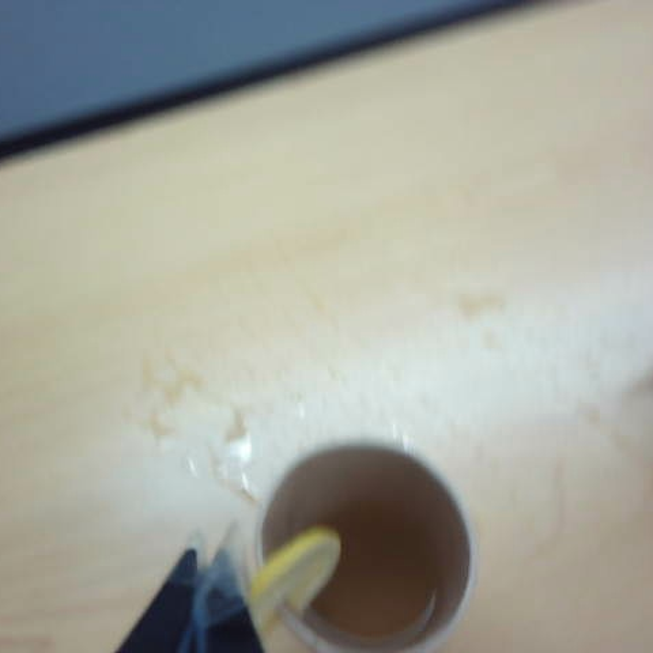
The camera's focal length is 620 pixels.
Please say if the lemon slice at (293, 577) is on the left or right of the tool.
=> Right
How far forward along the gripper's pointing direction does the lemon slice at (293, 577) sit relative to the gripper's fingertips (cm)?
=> 6.8 cm
